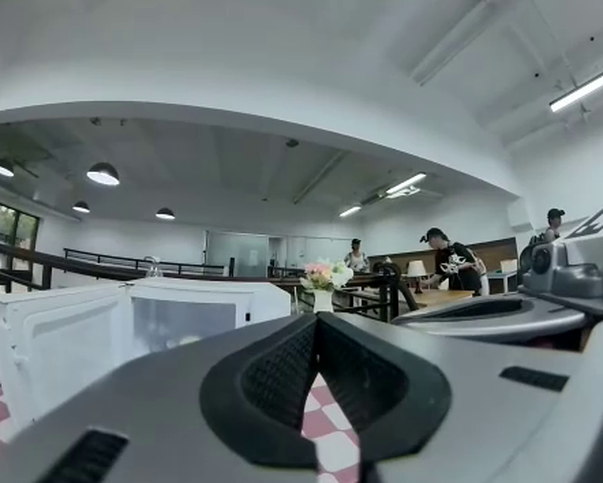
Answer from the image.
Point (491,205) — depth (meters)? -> 3.28
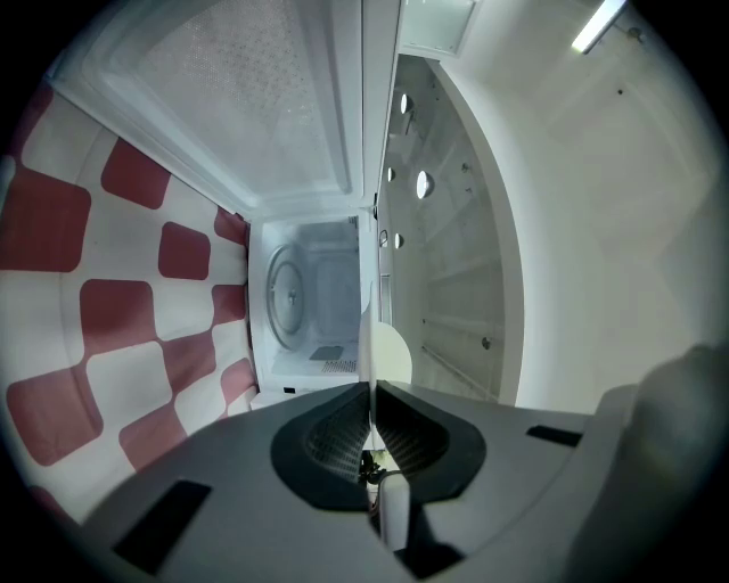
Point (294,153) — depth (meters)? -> 0.15
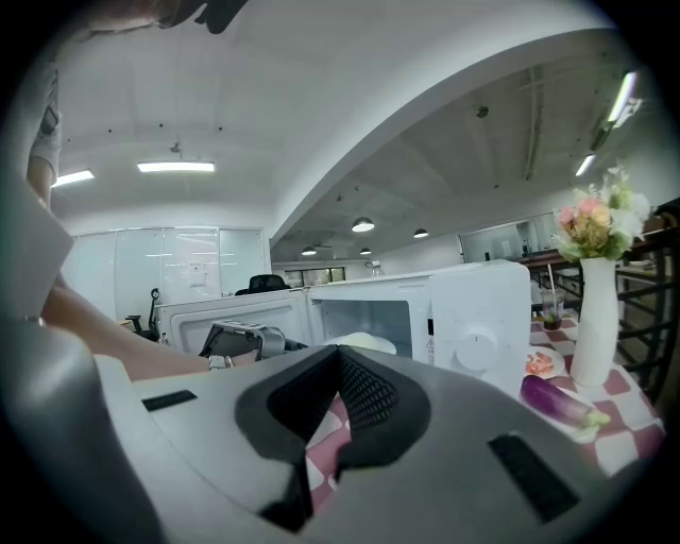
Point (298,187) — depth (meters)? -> 2.22
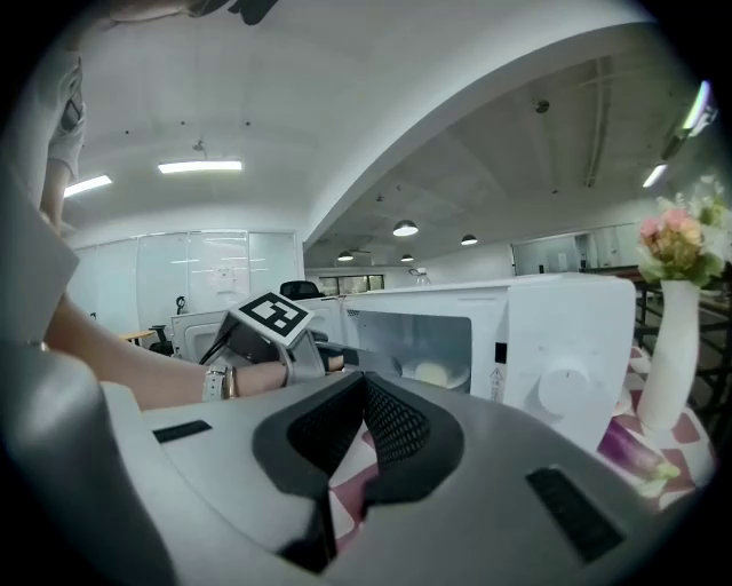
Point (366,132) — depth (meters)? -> 1.42
